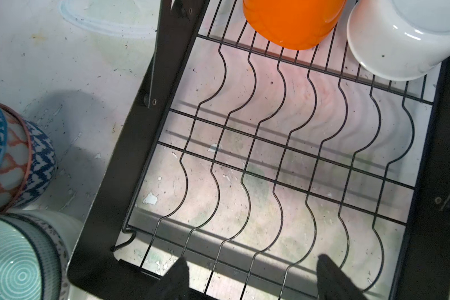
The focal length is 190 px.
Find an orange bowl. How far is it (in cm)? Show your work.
Pixel: (291, 12)
Edge pixels: (244, 15), (340, 15)
Span in the image = 340 - 244 = 96 px
True span ≈ 10.1 cm
Distance from the camera = focal length · true span / span in the image = 190 · 10.1 / 96 = 20.0 cm
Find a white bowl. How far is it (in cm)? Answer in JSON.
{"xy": [413, 30], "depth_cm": 16.0}
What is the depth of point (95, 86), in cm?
25.6
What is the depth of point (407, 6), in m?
0.16
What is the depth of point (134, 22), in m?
0.27
